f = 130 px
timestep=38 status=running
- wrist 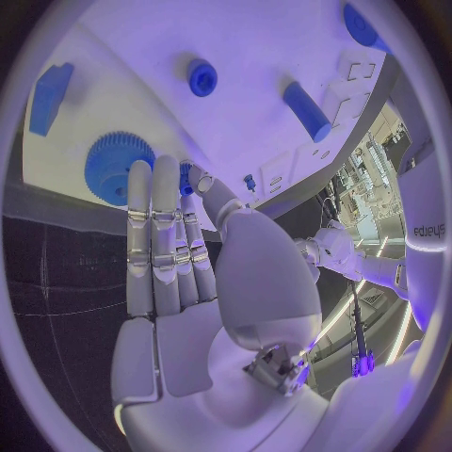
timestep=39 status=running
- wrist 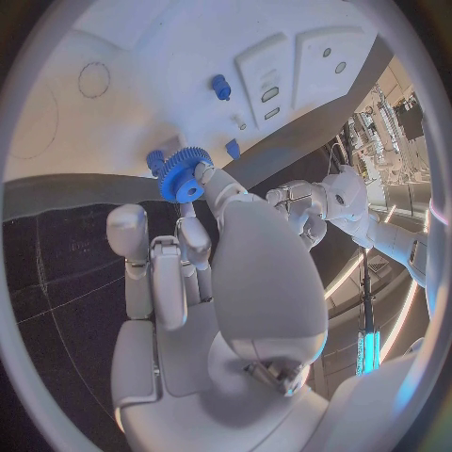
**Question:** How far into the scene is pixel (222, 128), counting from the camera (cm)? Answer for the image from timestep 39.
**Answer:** From the lens, pixel (222, 128) is about 15.7 centimetres away.

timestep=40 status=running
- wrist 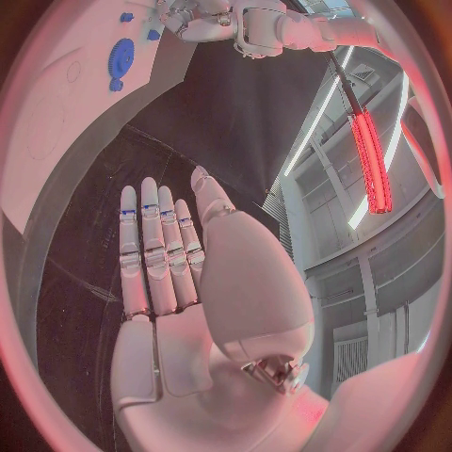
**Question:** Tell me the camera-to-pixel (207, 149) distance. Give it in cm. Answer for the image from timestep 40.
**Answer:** The z-distance from the camera to pixel (207, 149) is 90.6 centimetres.

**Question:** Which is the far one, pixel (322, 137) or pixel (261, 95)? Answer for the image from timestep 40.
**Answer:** Looking at pixel (322, 137) and pixel (261, 95), the one further back is pixel (322, 137).

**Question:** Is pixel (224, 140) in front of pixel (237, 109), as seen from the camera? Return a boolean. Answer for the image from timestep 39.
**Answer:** false

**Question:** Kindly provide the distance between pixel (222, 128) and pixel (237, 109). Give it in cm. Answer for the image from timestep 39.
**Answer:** distance from pixel (222, 128) to pixel (237, 109) is roughly 3.2 centimetres

